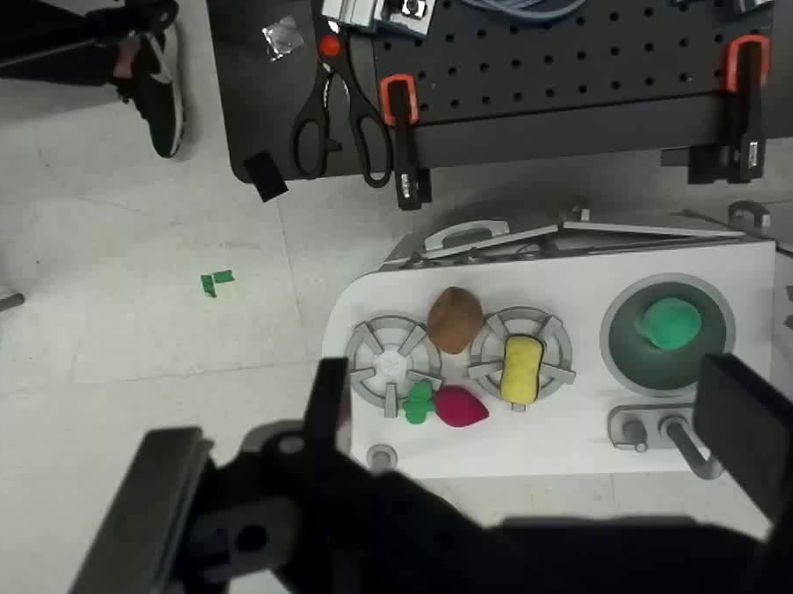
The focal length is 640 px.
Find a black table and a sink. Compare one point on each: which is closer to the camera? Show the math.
Black table: pixel (534, 143), depth ~ 67.4 cm
Sink: pixel (667, 383), depth ~ 81.8 cm
Compare the depths: 67.4 < 81.8
Closer to the camera: black table
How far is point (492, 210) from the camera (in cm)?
124.8
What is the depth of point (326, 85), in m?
0.69
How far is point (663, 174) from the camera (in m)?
1.19
